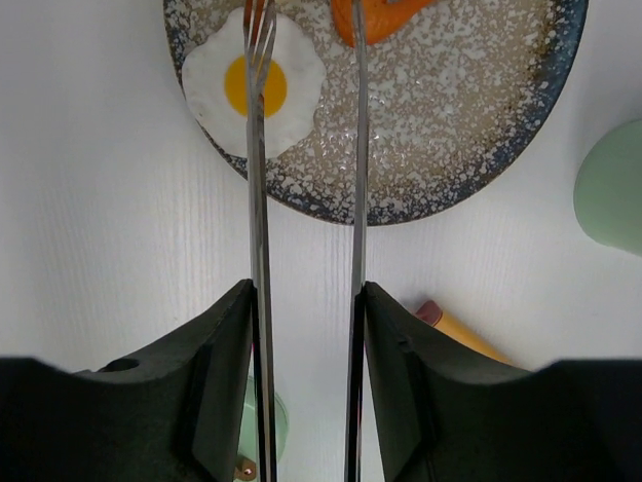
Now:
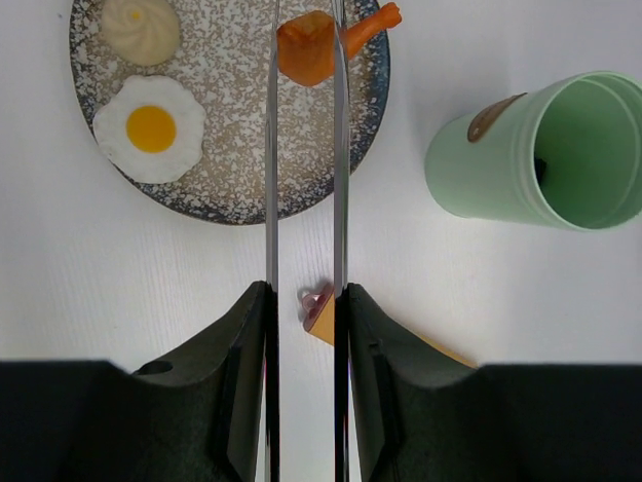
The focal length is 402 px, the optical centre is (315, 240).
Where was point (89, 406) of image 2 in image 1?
on the gripper
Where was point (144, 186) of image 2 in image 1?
[236, 160]
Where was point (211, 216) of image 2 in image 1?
[313, 209]
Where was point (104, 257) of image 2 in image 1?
[172, 238]
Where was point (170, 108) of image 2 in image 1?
[283, 60]
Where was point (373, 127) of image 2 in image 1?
[536, 122]
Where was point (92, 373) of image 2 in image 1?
on the gripper
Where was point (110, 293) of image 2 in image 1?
[175, 280]
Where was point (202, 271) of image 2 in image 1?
[287, 269]
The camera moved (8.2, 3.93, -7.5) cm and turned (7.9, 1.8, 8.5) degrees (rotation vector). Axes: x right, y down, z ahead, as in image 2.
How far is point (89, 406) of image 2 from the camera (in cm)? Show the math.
Same point in image 1: it moves with the camera, so can't triangulate
Estimated depth: about 3.2 cm
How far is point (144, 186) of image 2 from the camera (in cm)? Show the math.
Same point in image 1: (236, 160)
Lens distortion: small
Corrected for the turn = (236, 160) rotated by (-7.9, -1.8, -8.5) degrees = (217, 229)
Disparity in x = 217 - 144 = 73 px
Pixels from centre = 217 - 315 = -98 px
Depth = (focal length * move right - pixels from centre * move ahead) / disparity = (402 * 8.2 - (-98) * (-7.5)) / 73 = (3296.4 - 735) / 73 = 2561.4 / 73 = 35.1 cm
